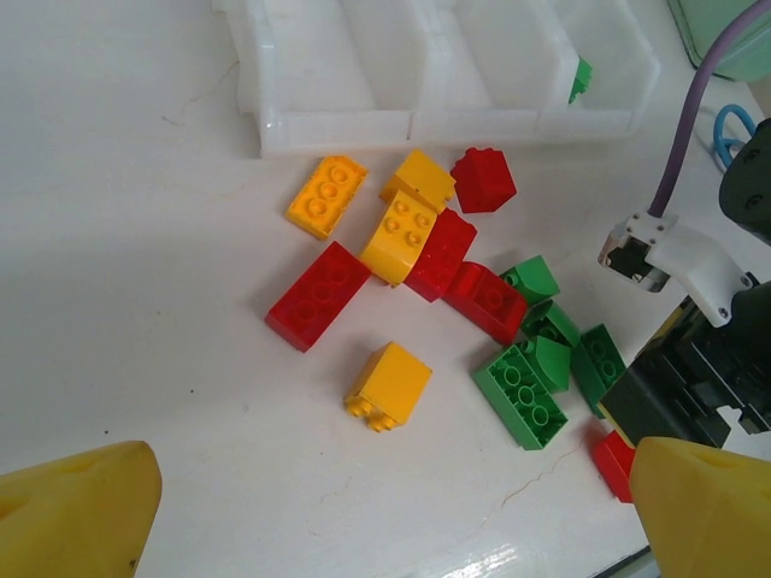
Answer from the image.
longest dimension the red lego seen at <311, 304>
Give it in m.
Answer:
Tip to tip, the red lego seen at <311, 304> measures about 0.065 m.
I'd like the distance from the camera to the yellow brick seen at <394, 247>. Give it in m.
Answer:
From the viewpoint of this photo, the yellow brick seen at <394, 247> is 0.293 m away.
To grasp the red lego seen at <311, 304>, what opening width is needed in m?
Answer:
The real-world width of the red lego seen at <311, 304> is close to 0.031 m.
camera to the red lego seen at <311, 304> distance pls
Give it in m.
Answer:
The range from the camera to the red lego seen at <311, 304> is 0.277 m.
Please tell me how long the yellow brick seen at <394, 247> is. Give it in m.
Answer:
A ruler laid along the yellow brick seen at <394, 247> would read about 0.057 m.
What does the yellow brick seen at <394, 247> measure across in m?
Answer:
Width-wise, the yellow brick seen at <394, 247> comes in at 0.030 m.
